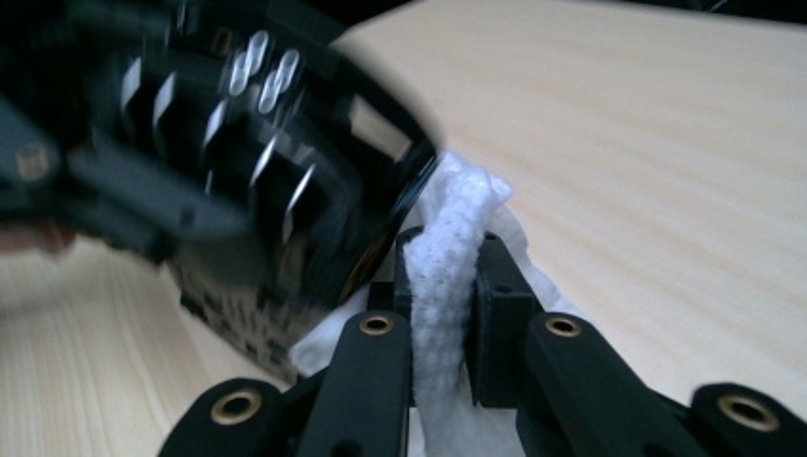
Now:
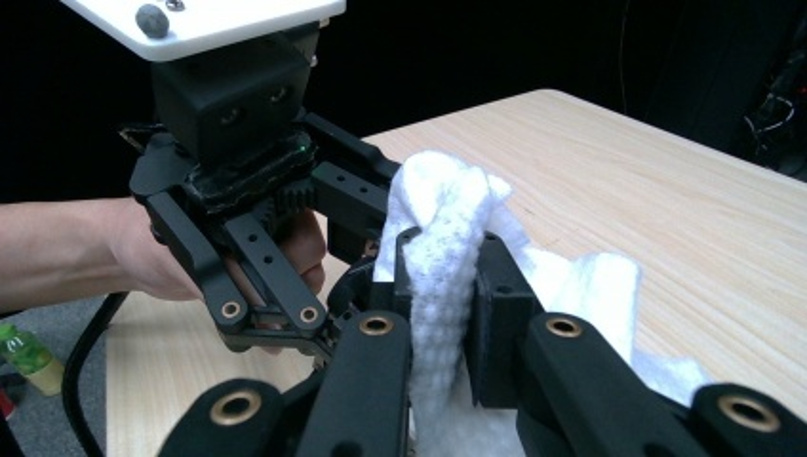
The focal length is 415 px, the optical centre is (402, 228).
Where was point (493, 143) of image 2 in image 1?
[403, 49]
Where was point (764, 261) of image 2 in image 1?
[692, 104]
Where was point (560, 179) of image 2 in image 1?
[475, 69]
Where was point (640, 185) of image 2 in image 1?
[560, 57]
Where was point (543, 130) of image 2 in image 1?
[457, 26]
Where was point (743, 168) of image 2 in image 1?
[669, 19]
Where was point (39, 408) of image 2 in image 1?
hidden
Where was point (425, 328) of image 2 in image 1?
moved
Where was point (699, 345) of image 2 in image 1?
[625, 199]
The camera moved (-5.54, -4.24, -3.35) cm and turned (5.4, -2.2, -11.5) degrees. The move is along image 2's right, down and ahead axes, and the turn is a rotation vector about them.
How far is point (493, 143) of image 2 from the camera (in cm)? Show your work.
In image 1: (403, 49)
Lens distortion: small
Without the rotation = (403, 49) rotated by (-5.4, 2.2, 11.5) degrees = (449, 98)
Disparity in y = 98 - 143 = -45 px
Pixels from centre = 98 - 228 = -130 px
Depth = (focal length × move down - pixels from centre × move ahead) / disparity = (415 × (-4.24) - (-130) × (-3.35)) / (-45) = (-1759.6 - 435.5) / (-45) = -2195.1 / (-45) = 48.8 cm
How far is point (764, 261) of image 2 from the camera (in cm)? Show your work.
In image 1: (692, 104)
Lens distortion: small
Without the rotation = (692, 104) rotated by (-5.4, 2.2, 11.5) degrees = (727, 204)
Disparity in y = 204 - 261 = -57 px
Pixels from centre = 204 - 228 = -24 px
Depth = (focal length × move down - pixels from centre × move ahead) / disparity = (415 × (-4.24) - (-24) × (-3.35)) / (-57) = (-1759.6 - 80.4) / (-57) = -1840 / (-57) = 32.3 cm
